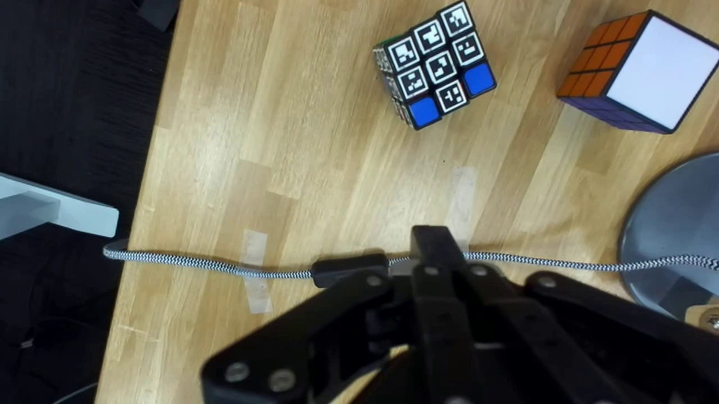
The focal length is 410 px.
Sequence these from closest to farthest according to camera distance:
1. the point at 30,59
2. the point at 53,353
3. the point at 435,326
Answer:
1. the point at 435,326
2. the point at 30,59
3. the point at 53,353

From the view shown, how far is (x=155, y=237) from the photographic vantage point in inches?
12.79

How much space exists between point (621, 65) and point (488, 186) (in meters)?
0.115

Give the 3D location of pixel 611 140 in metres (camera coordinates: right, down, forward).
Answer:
(0.192, -0.049, 0.314)

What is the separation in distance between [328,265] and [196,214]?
0.110 m

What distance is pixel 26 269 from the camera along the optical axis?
3.423ft

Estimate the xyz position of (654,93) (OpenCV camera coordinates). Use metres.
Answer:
(0.182, -0.068, 0.255)

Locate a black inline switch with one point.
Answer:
(345,269)

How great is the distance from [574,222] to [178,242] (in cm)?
31.5

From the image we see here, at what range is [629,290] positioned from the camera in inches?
13.50

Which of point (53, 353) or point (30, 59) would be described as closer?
point (30, 59)

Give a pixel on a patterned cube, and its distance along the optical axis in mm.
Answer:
[437,64], 245 mm

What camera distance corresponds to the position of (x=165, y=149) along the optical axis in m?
0.309

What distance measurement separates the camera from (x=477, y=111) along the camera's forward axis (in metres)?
0.307

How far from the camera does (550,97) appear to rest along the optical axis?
0.306 meters

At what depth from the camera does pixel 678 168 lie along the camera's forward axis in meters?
0.317

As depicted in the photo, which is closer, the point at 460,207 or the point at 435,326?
the point at 435,326

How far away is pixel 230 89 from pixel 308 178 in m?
0.085

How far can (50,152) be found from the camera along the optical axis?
1008 mm
